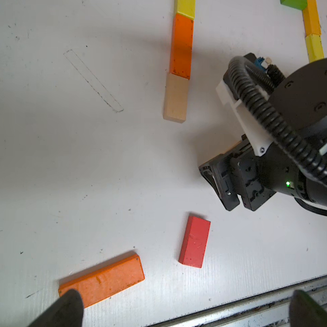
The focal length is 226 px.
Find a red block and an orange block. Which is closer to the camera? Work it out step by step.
Red block: pixel (195, 241), depth: about 30.1 cm
Orange block: pixel (102, 280), depth: about 25.1 cm
Comparison: 25.1 < 30.1
Closer: orange block
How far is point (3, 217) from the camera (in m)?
0.231
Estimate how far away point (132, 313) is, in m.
0.273
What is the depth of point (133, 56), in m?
0.306
